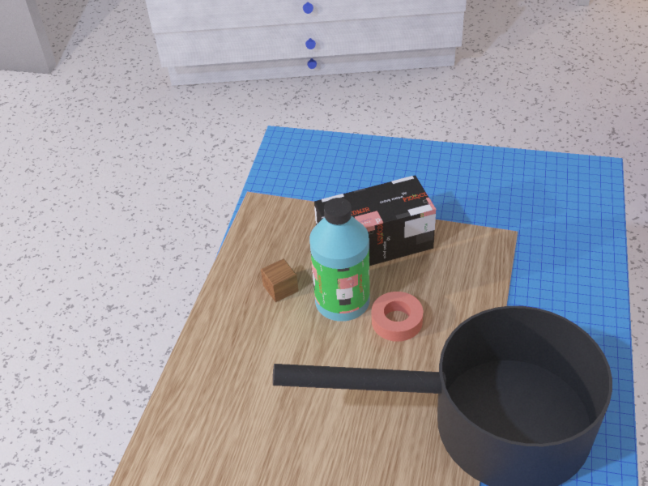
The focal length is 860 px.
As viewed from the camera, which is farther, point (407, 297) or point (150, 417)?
point (407, 297)

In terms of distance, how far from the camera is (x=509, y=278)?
106.6 centimetres

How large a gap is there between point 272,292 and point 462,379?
0.25m

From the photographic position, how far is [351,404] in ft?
3.12

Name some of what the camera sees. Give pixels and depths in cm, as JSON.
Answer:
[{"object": "block", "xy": [279, 280], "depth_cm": 103.9}, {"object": "bottle", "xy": [340, 262], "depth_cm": 95.7}, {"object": "pot", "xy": [501, 393], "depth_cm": 94.6}]

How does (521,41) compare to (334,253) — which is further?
(521,41)

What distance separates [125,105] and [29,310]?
75.0 centimetres

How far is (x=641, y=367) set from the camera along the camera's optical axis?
1.73 m

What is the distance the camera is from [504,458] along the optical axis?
0.82 meters

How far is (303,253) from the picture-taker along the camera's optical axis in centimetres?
111.4

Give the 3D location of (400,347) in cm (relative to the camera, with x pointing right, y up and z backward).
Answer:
(9.0, -12.2, -100.2)

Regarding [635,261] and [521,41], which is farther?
[521,41]

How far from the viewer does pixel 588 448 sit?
85.3 cm

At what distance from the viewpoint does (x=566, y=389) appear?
0.95m

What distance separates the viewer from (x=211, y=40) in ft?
7.47

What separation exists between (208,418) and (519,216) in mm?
493

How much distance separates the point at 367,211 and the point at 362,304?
118 mm

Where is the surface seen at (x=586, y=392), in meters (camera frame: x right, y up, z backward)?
(0.281, -0.160, -0.919)
